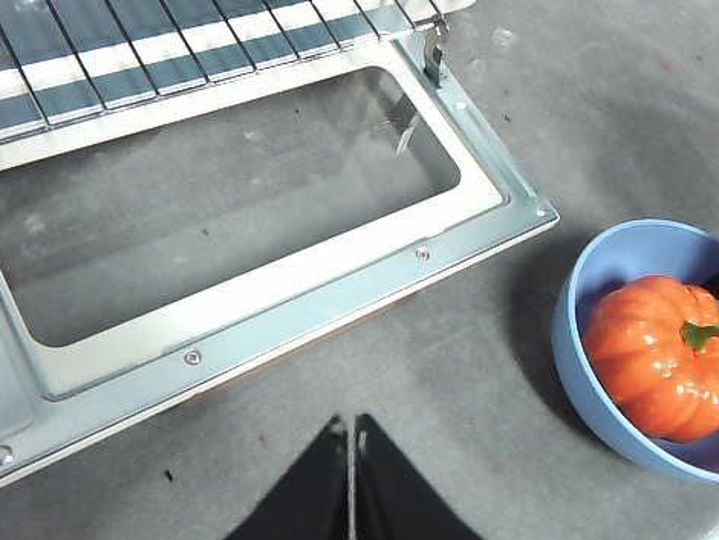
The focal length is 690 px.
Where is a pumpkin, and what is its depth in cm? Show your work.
Location: (672, 361)
Edges: (630, 281), (712, 431)
Span in the image = √((712 - 630)² + (431 - 281)²) = 171 px
Actual span ≈ 8.0 cm
Depth = focal length · actual span / span in the image = 690 · 8.0 / 171 = 32.3 cm
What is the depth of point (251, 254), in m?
0.36
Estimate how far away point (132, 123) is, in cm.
34.1
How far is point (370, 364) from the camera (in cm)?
35.1
